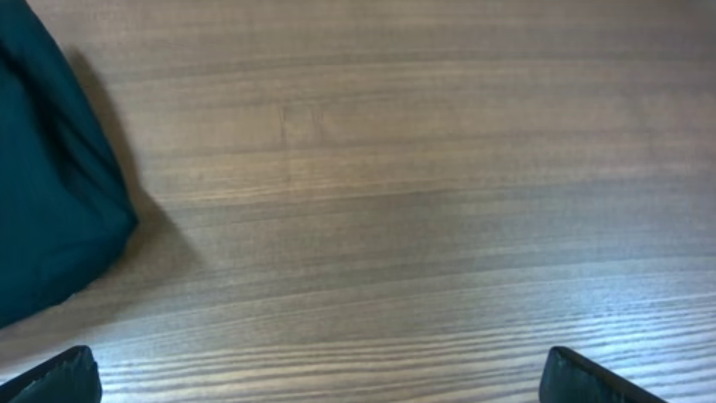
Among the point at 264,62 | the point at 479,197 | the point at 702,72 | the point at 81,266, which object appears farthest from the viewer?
the point at 702,72

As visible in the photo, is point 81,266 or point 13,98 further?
point 13,98

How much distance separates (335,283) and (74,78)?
26.7cm

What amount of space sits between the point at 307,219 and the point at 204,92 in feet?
0.53

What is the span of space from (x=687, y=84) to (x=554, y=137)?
199 millimetres

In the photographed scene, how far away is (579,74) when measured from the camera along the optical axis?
0.52m

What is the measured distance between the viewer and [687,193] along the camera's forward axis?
46.3 cm

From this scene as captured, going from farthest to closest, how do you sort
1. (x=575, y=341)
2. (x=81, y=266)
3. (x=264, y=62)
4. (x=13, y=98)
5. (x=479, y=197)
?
(x=264, y=62) > (x=479, y=197) > (x=575, y=341) > (x=13, y=98) > (x=81, y=266)

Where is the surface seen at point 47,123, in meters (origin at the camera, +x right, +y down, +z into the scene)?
(-0.223, -0.056, 0.311)

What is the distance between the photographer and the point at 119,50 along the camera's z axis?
16.94 inches

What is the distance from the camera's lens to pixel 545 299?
0.39 metres

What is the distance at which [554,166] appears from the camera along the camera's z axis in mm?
451

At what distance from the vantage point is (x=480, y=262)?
39.0 cm

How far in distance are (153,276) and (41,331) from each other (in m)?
0.08

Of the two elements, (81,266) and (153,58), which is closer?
(81,266)

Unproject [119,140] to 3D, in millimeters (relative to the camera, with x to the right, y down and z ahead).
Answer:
(-209, -53, 386)

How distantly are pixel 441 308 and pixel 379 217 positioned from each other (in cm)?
9.0

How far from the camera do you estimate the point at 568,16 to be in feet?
1.84

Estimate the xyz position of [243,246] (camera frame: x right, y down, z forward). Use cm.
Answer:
(-9.2, 3.6, 36.1)

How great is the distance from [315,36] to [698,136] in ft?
1.36

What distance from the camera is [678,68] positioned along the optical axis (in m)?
0.55

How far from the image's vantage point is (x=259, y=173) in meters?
0.39

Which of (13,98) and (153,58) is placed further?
(153,58)
